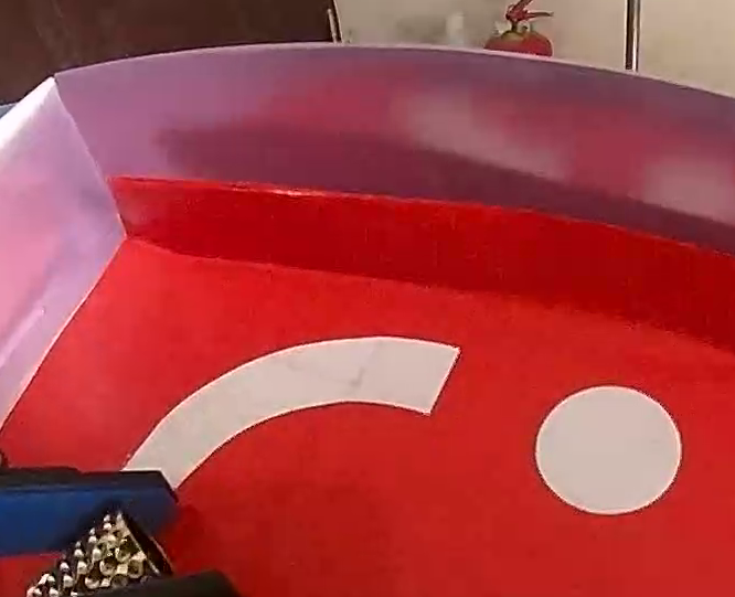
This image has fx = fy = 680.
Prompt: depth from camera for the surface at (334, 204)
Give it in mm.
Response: I'd estimate 180 millimeters.

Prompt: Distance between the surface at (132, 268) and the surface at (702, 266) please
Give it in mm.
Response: I get 178 millimeters.

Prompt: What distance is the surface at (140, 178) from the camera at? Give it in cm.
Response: 21.5 centimeters.

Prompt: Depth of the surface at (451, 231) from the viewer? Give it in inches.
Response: 6.6 inches from the camera.

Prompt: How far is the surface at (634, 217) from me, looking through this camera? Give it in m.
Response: The camera is 0.145 meters from the surface at (634, 217).

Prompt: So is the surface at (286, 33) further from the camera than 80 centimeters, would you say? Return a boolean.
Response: True

